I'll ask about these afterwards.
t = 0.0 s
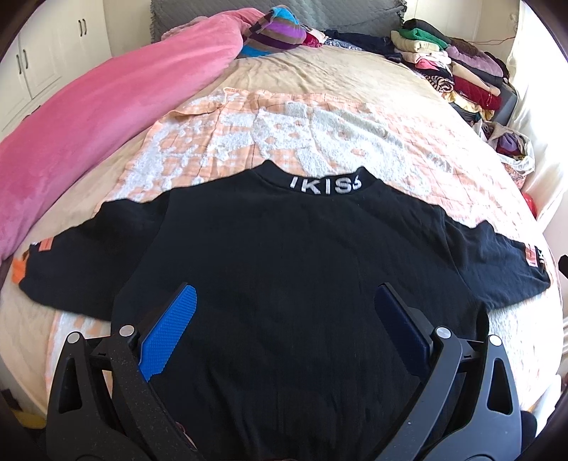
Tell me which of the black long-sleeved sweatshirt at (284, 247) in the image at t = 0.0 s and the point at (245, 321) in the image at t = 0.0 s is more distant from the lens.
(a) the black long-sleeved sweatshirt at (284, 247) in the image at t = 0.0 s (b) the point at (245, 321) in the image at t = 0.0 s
a

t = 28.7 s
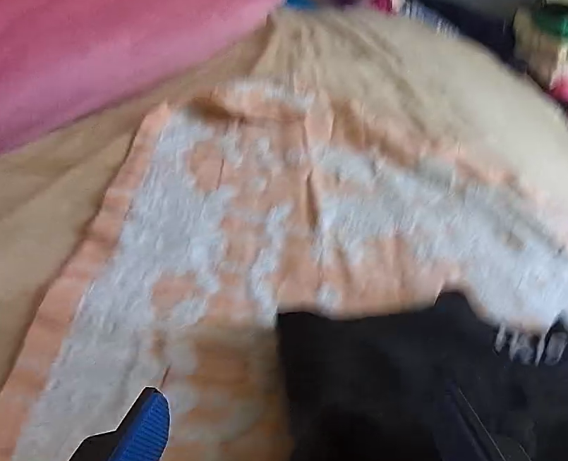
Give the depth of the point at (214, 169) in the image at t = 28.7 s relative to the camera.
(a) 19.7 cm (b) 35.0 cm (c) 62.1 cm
b

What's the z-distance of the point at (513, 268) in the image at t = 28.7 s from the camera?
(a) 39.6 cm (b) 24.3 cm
a

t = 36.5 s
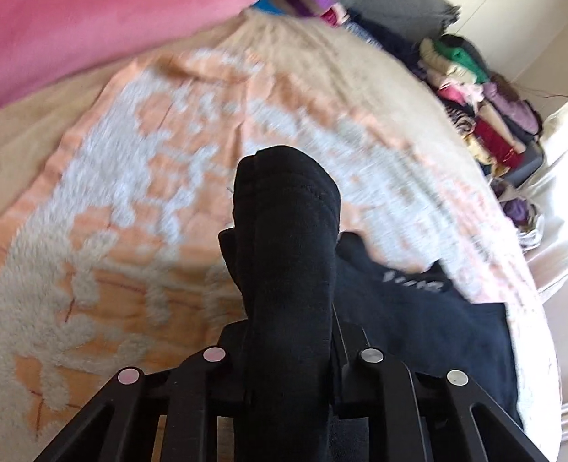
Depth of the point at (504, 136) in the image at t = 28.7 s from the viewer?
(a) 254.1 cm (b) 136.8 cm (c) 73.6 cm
c

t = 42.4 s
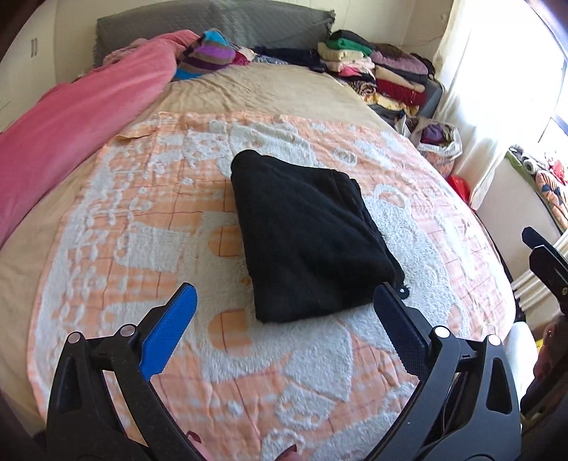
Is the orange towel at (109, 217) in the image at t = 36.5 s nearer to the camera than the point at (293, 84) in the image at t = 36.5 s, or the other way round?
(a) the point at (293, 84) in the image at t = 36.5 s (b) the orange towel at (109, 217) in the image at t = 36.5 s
b

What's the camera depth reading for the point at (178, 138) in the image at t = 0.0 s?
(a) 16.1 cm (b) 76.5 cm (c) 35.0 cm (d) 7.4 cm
c

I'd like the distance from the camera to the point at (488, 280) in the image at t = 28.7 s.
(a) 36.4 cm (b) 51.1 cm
a

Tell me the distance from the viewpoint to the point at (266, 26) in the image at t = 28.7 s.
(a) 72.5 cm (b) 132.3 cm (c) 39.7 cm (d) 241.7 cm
a

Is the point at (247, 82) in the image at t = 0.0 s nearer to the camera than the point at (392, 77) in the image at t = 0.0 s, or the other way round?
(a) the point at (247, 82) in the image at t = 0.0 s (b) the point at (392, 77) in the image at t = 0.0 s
a

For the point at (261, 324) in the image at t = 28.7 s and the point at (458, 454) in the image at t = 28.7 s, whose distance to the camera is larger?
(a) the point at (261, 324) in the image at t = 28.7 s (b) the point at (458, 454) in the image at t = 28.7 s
a

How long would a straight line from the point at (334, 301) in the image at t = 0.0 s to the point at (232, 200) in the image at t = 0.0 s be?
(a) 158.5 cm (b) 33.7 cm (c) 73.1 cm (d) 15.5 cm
d

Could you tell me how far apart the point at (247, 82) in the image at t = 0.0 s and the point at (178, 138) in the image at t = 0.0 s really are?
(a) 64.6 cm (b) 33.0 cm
b

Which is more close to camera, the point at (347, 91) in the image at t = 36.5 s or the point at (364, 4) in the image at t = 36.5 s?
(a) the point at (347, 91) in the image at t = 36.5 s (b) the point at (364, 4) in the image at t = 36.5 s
a

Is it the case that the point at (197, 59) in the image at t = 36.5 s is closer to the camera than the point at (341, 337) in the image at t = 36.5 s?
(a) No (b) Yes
a

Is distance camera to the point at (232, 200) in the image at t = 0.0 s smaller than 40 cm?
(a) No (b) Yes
b

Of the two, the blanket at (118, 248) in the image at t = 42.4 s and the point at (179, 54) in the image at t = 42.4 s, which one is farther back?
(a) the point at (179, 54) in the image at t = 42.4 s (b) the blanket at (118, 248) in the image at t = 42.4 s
a

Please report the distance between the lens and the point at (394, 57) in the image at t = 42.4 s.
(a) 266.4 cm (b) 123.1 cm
b

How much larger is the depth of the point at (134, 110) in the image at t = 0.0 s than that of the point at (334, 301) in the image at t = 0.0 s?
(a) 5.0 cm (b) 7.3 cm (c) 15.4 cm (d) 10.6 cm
c

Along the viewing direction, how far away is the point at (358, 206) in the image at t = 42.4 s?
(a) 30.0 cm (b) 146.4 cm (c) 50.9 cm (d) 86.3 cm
a

